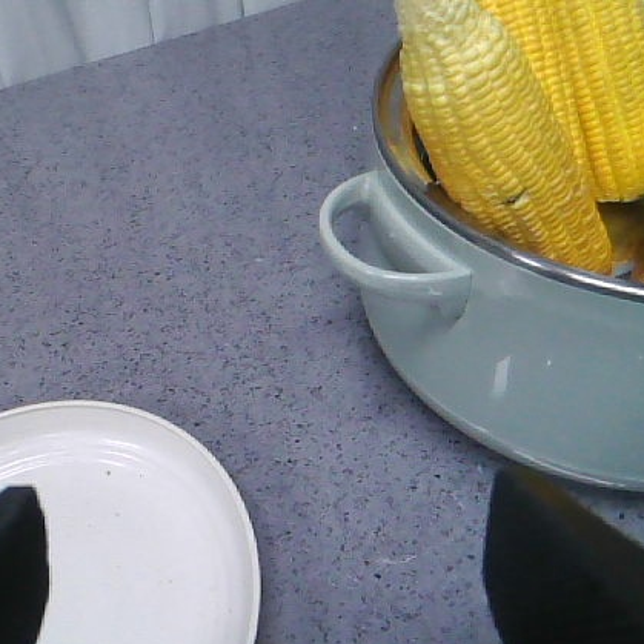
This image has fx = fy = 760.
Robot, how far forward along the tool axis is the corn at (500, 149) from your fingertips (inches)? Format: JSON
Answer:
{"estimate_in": 6.9}
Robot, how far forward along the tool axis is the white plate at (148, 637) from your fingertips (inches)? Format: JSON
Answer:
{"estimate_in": 6.1}
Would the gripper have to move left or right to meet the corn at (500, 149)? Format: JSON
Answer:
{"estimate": "right"}
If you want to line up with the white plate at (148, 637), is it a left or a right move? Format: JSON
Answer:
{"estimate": "left"}
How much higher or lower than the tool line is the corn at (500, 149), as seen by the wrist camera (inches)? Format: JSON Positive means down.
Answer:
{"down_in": -1.3}
